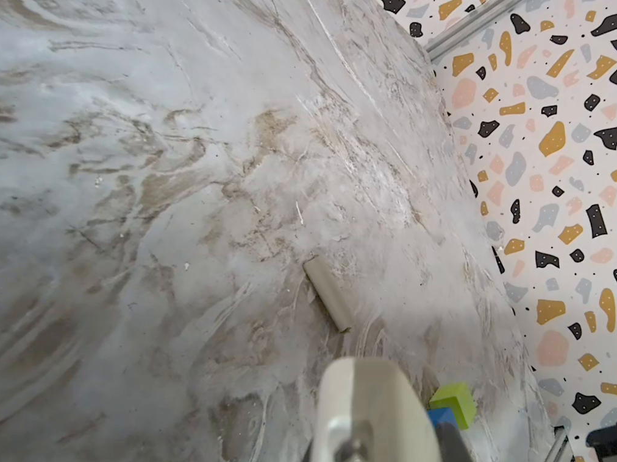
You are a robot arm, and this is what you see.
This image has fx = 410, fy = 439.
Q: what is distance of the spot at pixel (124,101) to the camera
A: Roughly 0.258 metres from the viewpoint.
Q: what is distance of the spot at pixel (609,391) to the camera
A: Roughly 0.612 metres from the viewpoint.
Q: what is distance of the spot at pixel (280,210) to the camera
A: Roughly 0.320 metres from the viewpoint.
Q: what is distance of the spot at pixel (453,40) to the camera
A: Roughly 0.805 metres from the viewpoint.
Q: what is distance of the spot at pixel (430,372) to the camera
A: Roughly 0.397 metres from the viewpoint.
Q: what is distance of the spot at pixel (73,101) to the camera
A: Roughly 0.236 metres from the viewpoint.
